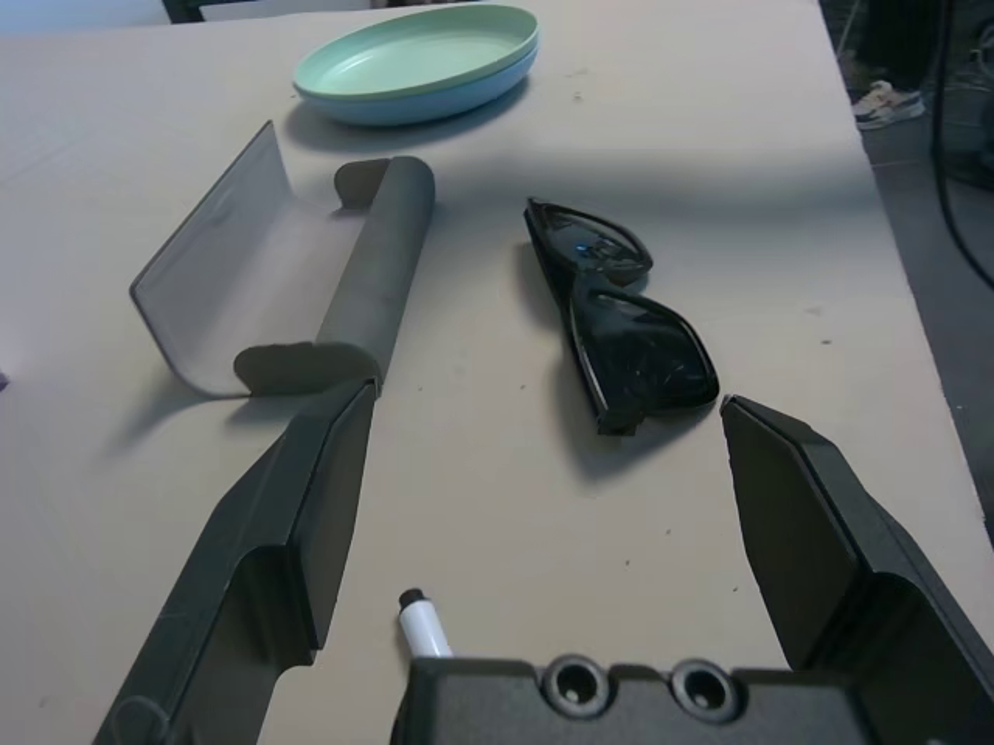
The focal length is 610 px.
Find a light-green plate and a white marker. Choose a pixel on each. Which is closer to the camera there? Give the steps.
Light-green plate: pixel (454, 45), depth ~ 50.1 cm
White marker: pixel (420, 620), depth ~ 16.1 cm
Compare the depths: 16.1 < 50.1
Closer to the camera: white marker
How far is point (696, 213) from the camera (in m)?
0.298
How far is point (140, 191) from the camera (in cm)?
40.0
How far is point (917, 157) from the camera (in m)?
1.511
